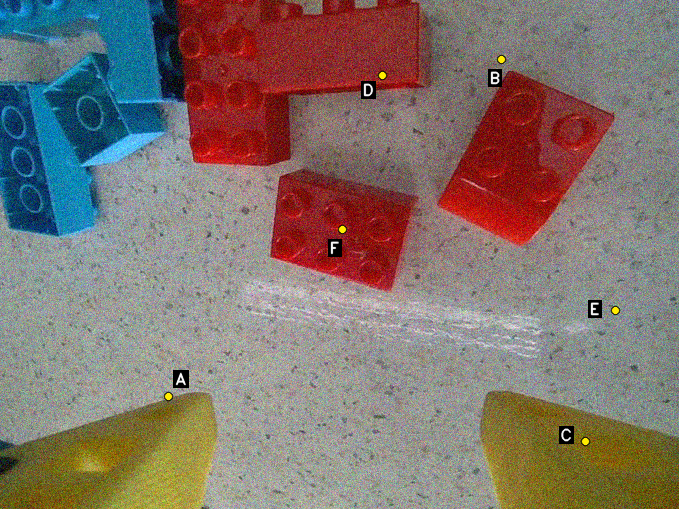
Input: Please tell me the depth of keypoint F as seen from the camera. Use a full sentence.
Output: Keypoint F has a depth from the camera of 14 centimeters.
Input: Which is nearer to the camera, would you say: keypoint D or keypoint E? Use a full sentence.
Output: Checking keypoint D against keypoint E, the one with less depth is keypoint D.
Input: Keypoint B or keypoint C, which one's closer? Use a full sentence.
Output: Between keypoint B and keypoint C, the nearer to the camera turns out to be keypoint C.
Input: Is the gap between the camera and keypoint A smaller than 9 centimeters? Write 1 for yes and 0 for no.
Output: 0
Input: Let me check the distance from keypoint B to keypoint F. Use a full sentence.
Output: As the crow flies, keypoint B to keypoint F is 7 centimeters.
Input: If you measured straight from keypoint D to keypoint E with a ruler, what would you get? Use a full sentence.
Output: The distance of keypoint D from keypoint E is about 11 centimeters.
